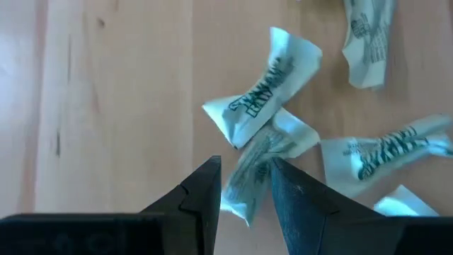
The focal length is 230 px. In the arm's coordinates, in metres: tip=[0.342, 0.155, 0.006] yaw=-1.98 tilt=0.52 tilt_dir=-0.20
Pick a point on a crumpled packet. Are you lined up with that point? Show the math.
Crumpled packet: at (241, 195)
Going straight down, the gripper lands at: (249, 169)
Offset right in the image ~ -0.004 m
Offset up in the image ~ -0.011 m
Image right, in the arm's axes = (cos(yaw), sin(yaw)) = (cos(-1.98), sin(-1.98)) = (-0.398, -0.917)
Image up, in the arm's axes = (-sin(yaw), cos(yaw)) = (0.917, -0.398)
Move = offset right * image right + offset up * image up = -0.004 * (-0.398, -0.917) + (-0.011) * (0.917, -0.398) = (-0.008, 0.008) m
Goal = tip + move = (0.342, 0.155) + (-0.008, 0.008) = (0.334, 0.163) m
Length of the move = sqrt((-0.008)**2 + 0.008**2) = 0.011 m
Lined up (within 0.02 m)? 0.011 < 0.02, so yes
